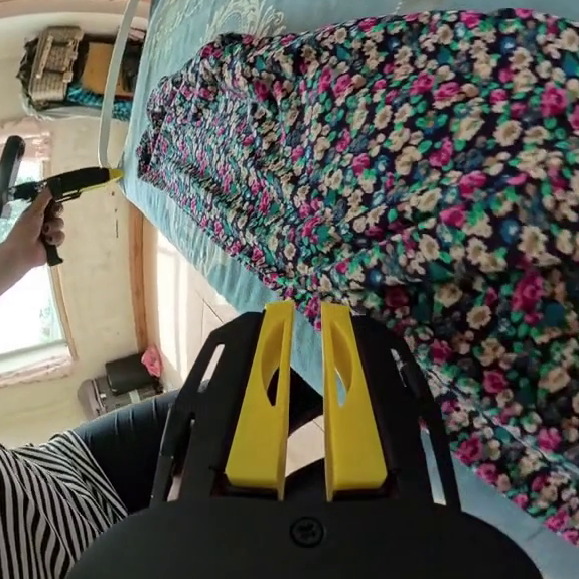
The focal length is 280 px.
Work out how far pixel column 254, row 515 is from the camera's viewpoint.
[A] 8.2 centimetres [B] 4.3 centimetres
[B]

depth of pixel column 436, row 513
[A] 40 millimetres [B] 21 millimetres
[A]

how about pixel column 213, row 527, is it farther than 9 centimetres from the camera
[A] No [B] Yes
[A]

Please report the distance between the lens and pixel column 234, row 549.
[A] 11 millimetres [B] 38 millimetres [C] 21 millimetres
[B]

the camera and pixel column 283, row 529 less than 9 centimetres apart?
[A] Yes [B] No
[A]

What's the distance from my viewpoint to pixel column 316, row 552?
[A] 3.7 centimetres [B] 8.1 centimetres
[A]

